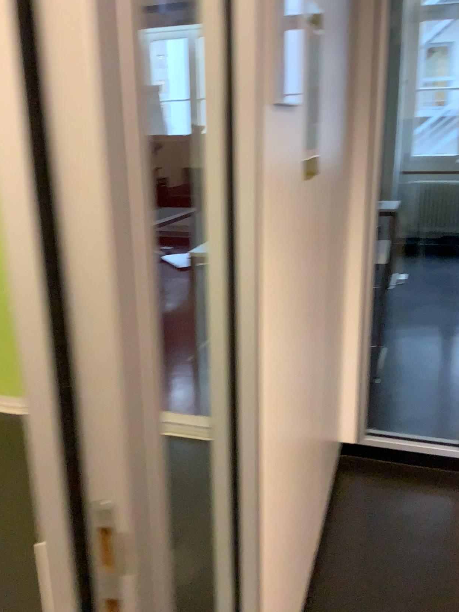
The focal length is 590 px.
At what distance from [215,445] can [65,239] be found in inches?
24.0

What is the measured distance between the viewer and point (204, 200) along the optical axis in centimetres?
93

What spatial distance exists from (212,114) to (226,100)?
0.46ft

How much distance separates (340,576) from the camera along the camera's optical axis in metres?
2.01

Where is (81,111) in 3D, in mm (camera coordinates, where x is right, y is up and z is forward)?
(-117, 155, 466)

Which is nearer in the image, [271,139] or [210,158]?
[210,158]

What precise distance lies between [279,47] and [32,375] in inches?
26.8

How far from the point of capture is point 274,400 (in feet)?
4.06

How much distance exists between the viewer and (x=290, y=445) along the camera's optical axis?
1570 millimetres

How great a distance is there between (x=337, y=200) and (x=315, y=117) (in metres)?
0.80

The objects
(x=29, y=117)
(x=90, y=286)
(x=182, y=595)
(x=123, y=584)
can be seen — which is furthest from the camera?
(x=182, y=595)

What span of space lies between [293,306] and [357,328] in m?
1.23

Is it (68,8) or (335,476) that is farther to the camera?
(335,476)

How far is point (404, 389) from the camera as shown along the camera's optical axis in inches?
138

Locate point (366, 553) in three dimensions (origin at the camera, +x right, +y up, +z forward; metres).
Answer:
(0.48, -0.88, 2.11)

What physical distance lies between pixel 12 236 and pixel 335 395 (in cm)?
229

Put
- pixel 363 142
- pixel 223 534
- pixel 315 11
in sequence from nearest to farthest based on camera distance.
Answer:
pixel 223 534 → pixel 315 11 → pixel 363 142

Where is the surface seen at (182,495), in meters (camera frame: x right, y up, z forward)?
(-0.17, -0.68, 2.13)

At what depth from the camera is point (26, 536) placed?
2.22m

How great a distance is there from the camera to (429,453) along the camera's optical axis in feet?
8.66

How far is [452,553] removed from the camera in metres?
2.11

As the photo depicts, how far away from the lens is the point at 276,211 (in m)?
1.11

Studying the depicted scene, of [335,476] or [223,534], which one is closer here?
[223,534]
